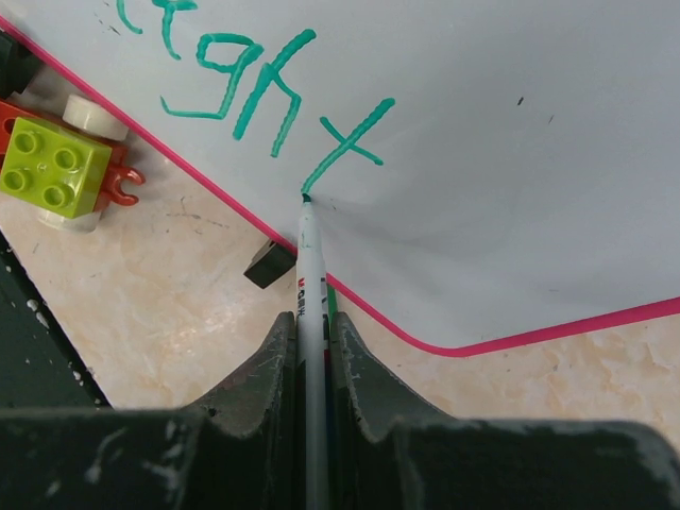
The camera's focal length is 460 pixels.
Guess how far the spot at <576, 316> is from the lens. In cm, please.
The camera is 16.5 centimeters from the spot at <576, 316>.
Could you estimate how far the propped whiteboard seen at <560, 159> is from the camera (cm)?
Looks like 12.3 centimeters.
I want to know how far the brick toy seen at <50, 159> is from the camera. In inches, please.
About 7.1 inches.
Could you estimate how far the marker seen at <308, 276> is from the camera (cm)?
Close to 14.9 centimeters.
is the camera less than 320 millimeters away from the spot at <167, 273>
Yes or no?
yes
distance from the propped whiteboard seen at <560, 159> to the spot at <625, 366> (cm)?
Straight line: 21.3 centimeters.
